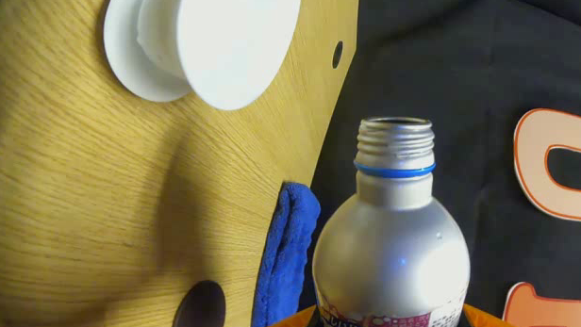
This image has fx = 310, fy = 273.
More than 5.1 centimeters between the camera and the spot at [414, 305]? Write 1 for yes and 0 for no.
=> 1
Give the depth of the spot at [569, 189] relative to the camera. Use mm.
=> 414 millimeters
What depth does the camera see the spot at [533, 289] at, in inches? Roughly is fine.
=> 14 inches
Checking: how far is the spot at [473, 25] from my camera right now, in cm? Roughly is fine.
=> 60 centimeters
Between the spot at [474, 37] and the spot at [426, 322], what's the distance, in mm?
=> 783 millimeters
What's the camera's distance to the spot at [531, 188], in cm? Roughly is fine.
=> 44 centimeters
